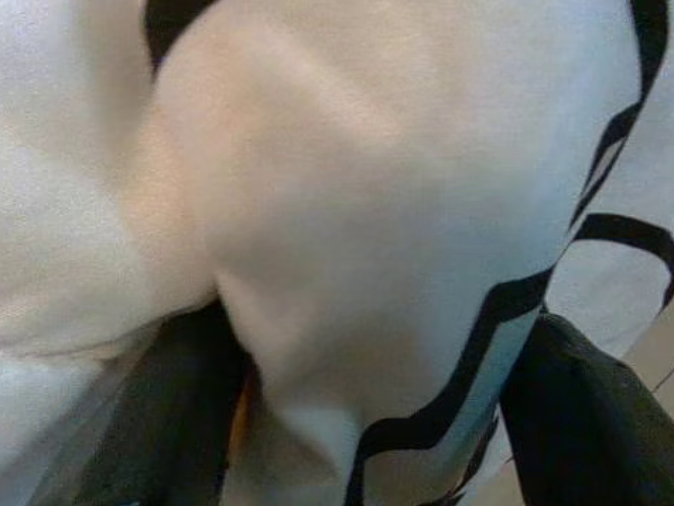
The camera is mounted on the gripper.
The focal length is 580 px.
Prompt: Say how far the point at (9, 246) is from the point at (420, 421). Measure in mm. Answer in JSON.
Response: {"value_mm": 57}

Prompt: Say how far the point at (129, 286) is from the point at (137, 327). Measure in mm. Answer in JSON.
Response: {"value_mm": 8}

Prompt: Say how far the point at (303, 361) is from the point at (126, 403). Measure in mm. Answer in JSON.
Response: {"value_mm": 22}

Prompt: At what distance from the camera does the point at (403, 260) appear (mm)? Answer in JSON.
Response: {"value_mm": 60}

